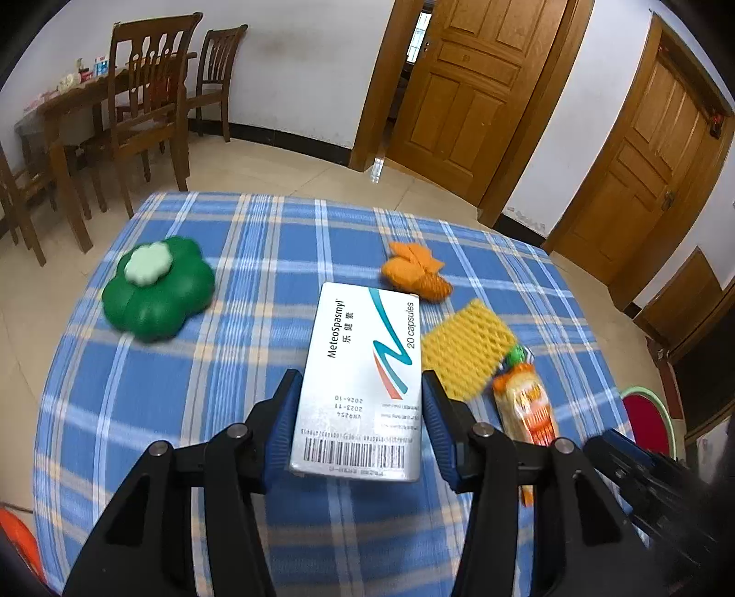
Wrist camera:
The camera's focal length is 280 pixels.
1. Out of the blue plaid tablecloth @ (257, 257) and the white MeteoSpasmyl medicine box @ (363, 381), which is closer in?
The white MeteoSpasmyl medicine box is nearer.
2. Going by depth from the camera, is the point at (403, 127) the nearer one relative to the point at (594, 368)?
nope
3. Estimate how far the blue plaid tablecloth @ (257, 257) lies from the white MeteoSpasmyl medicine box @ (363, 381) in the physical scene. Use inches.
The distance is about 6.6 inches.
